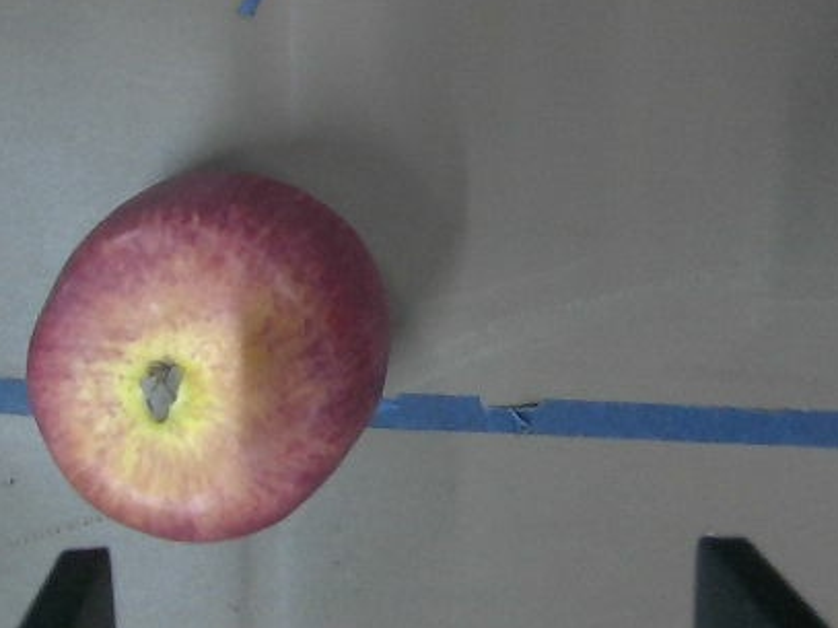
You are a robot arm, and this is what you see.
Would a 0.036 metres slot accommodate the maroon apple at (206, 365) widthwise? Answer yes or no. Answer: No
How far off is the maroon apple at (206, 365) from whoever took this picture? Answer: 17.7 centimetres
